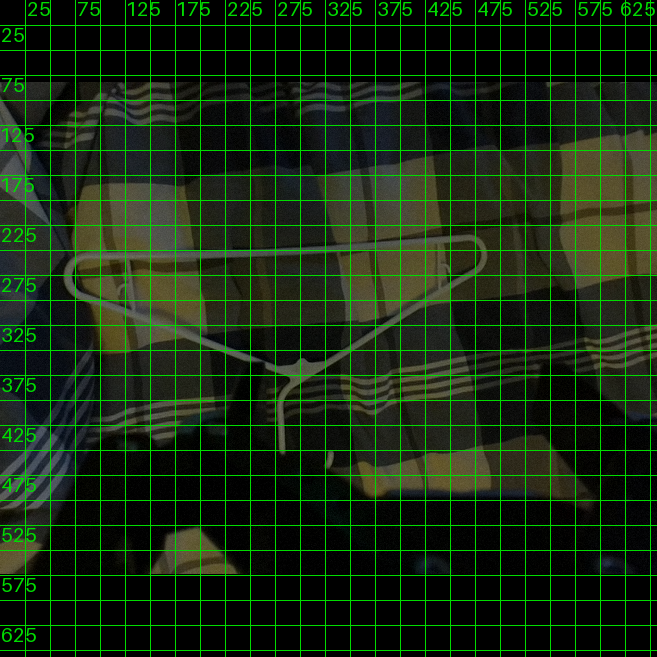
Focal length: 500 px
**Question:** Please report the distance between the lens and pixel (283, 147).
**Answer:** The camera sees pixel (283, 147) at a depth of 0.480 meters.

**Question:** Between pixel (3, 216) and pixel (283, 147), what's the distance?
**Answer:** The real-world distance between pixel (3, 216) and pixel (283, 147) is approximately 0.250 meters.

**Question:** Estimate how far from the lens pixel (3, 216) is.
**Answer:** The scene depth at pixel (3, 216) is 0.398 meters.

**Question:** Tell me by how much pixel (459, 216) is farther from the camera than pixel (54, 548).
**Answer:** Depth-wise, pixel (459, 216) exceeds pixel (54, 548) by 0.450 meters.

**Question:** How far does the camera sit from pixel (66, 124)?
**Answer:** The scene depth at pixel (66, 124) is 0.446 meters.

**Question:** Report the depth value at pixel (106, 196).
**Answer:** The range from the camera to pixel (106, 196) is 0.442 meters.

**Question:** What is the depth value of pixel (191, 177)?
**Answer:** In camera coordinates, pixel (191, 177) has a depth of 0.469 meters.

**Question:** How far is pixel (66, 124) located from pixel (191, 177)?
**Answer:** The real-world distance between pixel (66, 124) and pixel (191, 177) is approximately 0.119 meters.

